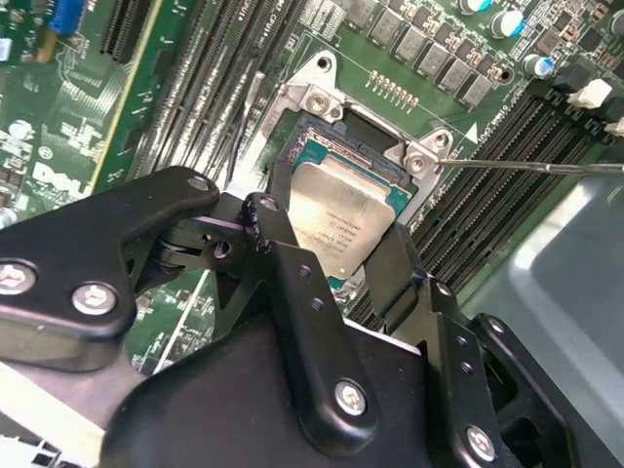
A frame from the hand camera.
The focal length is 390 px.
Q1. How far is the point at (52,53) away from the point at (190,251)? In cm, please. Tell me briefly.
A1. A string stretched from the point at (52,53) to the point at (190,251) would measure 10.1 cm.

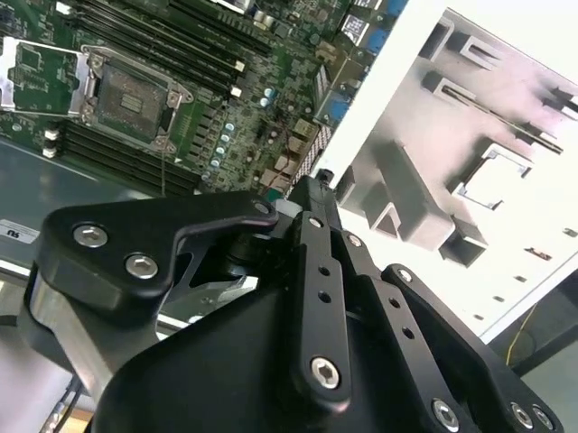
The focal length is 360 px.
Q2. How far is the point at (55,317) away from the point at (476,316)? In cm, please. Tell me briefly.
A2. A string stretched from the point at (55,317) to the point at (476,316) would measure 53.2 cm.

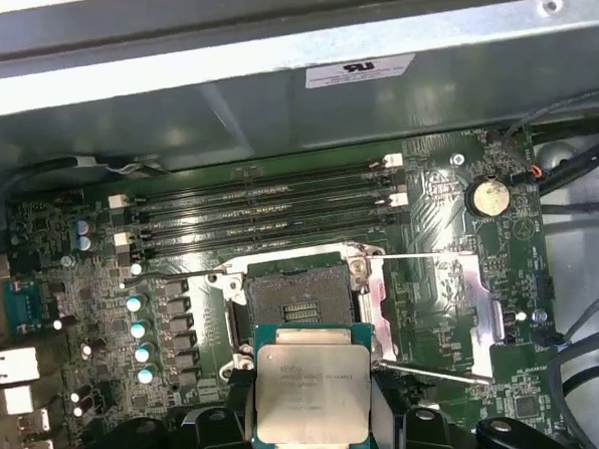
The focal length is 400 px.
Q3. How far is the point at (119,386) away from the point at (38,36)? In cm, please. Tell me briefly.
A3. A string stretched from the point at (119,386) to the point at (38,36) would measure 20.8 cm.

